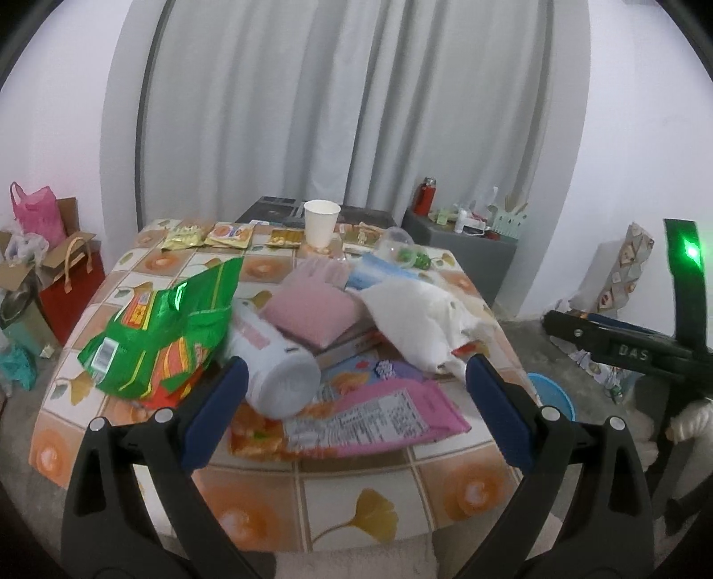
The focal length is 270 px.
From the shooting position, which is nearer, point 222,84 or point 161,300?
point 161,300

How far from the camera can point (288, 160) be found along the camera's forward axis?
1069mm

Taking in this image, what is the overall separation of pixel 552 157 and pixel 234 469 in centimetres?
168.7

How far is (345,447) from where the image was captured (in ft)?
0.579

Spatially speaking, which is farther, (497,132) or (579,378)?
(497,132)

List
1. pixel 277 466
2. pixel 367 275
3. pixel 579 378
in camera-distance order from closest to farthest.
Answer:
pixel 277 466
pixel 367 275
pixel 579 378

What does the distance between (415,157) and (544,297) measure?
1.096 metres

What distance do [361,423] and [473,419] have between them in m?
0.127

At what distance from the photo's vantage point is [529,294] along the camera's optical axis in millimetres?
1317

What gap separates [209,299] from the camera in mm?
226

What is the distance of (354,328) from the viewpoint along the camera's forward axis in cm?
30.2

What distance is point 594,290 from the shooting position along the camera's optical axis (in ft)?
4.277

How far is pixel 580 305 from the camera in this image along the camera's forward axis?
1399 mm

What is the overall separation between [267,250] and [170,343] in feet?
1.040

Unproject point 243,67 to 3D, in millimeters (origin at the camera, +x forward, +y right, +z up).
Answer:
(786, -471, 886)

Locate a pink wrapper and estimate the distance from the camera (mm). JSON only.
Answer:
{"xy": [392, 414], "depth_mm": 220}

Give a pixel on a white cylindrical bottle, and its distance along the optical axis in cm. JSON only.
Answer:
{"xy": [276, 364], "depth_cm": 17.8}

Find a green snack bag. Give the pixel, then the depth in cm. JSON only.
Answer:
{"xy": [164, 330], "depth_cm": 23.8}

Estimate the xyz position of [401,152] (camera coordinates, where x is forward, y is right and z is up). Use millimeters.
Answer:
(1145, 197, 601)

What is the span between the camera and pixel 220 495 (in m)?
0.140
